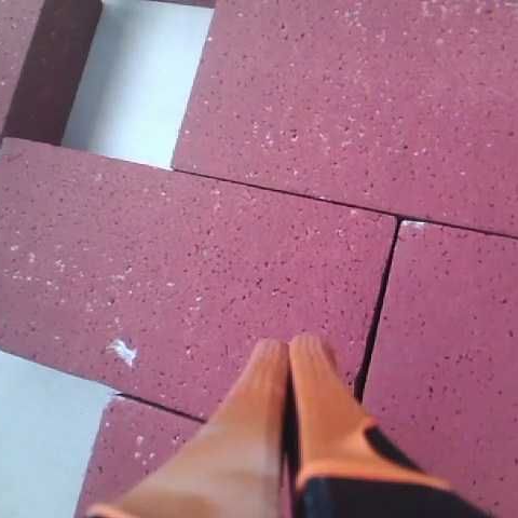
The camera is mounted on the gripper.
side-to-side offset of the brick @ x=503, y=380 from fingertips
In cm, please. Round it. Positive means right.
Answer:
9
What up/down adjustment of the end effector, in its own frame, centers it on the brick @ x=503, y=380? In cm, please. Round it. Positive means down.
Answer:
7
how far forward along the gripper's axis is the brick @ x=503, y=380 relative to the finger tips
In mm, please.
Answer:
94
